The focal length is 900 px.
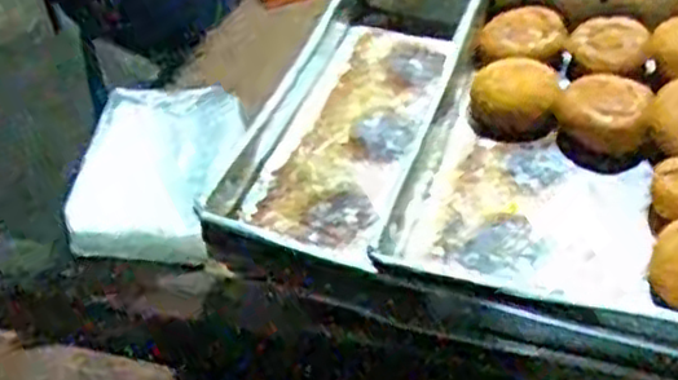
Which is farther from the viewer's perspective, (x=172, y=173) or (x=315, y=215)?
(x=172, y=173)

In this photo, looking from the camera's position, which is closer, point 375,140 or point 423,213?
point 423,213

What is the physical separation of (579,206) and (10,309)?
1.722ft

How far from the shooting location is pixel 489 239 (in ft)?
2.381

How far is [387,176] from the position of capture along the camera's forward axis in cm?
80.9

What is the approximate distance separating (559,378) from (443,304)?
0.097m

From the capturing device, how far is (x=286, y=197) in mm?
784

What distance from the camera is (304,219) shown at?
2.492 ft

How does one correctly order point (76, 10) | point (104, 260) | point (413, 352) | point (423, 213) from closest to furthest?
point (413, 352)
point (423, 213)
point (104, 260)
point (76, 10)

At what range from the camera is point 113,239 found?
0.846 meters

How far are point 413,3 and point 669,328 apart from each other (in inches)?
19.71

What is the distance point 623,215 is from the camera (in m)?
0.786

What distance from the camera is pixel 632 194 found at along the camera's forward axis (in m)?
0.806

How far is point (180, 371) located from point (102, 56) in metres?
1.084

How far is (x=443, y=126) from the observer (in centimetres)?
82.8

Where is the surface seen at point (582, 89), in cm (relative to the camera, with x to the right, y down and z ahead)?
(22.2, -9.1, 81.3)

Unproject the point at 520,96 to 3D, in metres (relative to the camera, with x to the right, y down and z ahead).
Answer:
(0.166, -0.086, 0.818)

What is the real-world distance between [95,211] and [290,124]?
0.221 m

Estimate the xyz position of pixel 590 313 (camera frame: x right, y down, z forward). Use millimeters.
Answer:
(172, 84, 611)

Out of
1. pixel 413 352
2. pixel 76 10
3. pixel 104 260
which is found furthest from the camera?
pixel 76 10

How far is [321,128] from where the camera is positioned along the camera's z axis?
865mm

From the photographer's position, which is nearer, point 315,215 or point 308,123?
point 315,215

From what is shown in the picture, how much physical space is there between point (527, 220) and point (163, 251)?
0.334 m
